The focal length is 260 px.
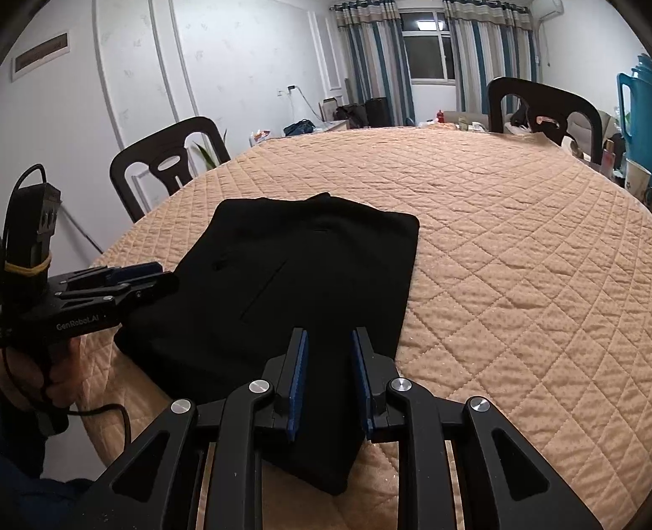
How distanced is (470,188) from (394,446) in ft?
0.929

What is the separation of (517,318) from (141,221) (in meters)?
0.575

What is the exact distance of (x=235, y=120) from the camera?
179.5 centimetres

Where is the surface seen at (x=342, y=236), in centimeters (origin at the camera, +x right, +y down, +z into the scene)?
(1.2, -2.0, 18.5)

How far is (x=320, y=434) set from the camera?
92mm

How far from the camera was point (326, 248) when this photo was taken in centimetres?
17.9

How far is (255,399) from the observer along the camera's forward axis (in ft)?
0.226

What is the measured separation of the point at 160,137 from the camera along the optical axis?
0.614 metres

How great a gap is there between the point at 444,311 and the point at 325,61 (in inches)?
158.00

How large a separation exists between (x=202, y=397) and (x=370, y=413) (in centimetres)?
9.1

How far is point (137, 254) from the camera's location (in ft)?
1.006

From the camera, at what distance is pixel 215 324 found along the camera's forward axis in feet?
0.473

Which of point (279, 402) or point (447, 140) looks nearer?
point (279, 402)

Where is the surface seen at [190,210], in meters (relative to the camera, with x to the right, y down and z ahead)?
(-0.225, -0.091, 0.383)

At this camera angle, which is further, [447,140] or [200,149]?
[200,149]

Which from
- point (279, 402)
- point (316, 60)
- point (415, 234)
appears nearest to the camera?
point (279, 402)

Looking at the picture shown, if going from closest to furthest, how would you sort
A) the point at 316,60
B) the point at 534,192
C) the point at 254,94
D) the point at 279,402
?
the point at 279,402
the point at 534,192
the point at 254,94
the point at 316,60

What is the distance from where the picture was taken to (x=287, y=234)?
7.95 inches

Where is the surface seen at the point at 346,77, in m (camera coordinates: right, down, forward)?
(0.331, -3.094, 3.454)

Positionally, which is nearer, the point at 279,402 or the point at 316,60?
the point at 279,402

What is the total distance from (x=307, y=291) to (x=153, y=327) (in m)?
0.106

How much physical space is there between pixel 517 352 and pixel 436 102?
14.299ft

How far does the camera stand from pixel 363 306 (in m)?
0.139
